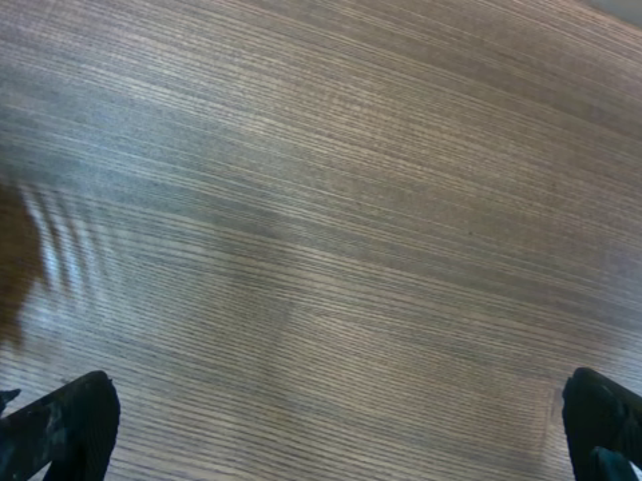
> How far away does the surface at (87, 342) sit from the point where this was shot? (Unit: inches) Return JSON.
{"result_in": 8.7}
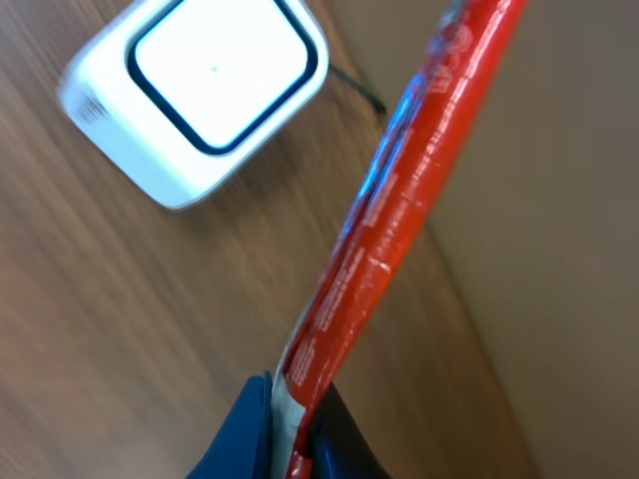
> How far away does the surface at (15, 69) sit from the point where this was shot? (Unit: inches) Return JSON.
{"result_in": 9.0}
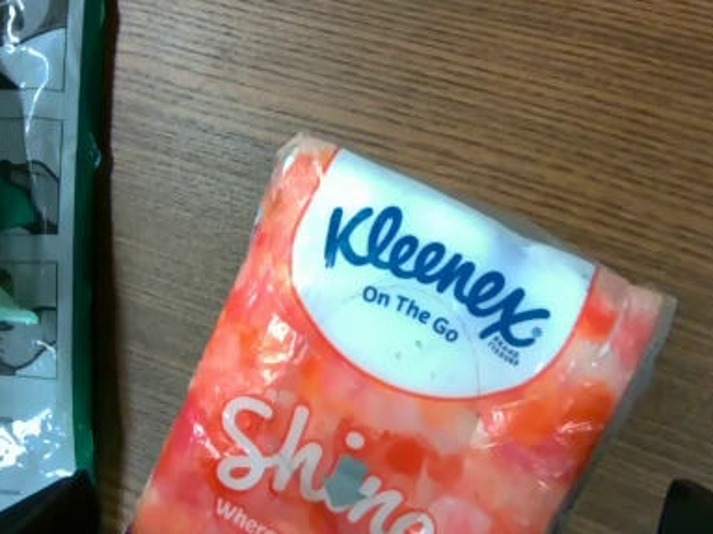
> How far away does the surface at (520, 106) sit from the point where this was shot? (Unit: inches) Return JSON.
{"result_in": 7.1}
